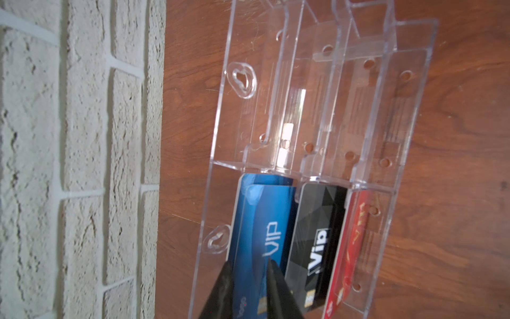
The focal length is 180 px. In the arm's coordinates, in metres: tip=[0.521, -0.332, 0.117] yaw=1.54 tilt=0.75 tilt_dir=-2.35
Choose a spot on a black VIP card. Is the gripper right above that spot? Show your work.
Black VIP card: at (320, 234)
Spot straight below the gripper: (250, 265)
Offset right in the image ~ 0.027 m
Offset up in the image ~ 0.009 m
Image right, in the arm's axes = (cos(yaw), sin(yaw)) = (cos(1.54), sin(1.54)) = (0.031, 1.000)
Image up, in the arm's axes = (-sin(yaw), cos(yaw)) = (-1.000, 0.031)
Move = offset right * image right + offset up * image up = 0.027 * (0.031, 1.000) + 0.009 * (-1.000, 0.031) = (-0.008, 0.027) m
Target = tip + move = (0.521, -0.332) + (-0.008, 0.027) = (0.513, -0.305) m
Distance to move = sqrt((-0.008)**2 + 0.027**2) = 0.028 m
Lined up (within 0.02 m)? 0.028 >= 0.02, so no
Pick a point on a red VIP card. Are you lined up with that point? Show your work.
Red VIP card: at (356, 234)
Spot straight below the gripper: (250, 265)
Offset right in the image ~ 0.042 m
Offset up in the image ~ -0.003 m
Image right, in the arm's axes = (cos(yaw), sin(yaw)) = (cos(1.54), sin(1.54)) = (0.031, 1.000)
Image up, in the arm's axes = (-sin(yaw), cos(yaw)) = (-1.000, 0.031)
Move = offset right * image right + offset up * image up = 0.042 * (0.031, 1.000) + (-0.003) * (-1.000, 0.031) = (0.004, 0.042) m
Target = tip + move = (0.521, -0.332) + (0.004, 0.042) = (0.525, -0.290) m
Distance to move = sqrt(0.004**2 + 0.042**2) = 0.042 m
Lined up (within 0.02 m)? 0.042 >= 0.02, so no
